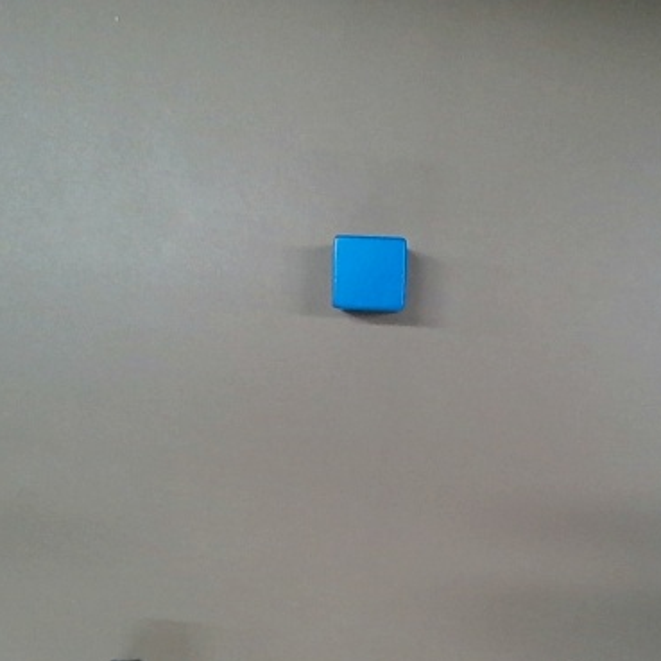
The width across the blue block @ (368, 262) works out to 4.9cm.
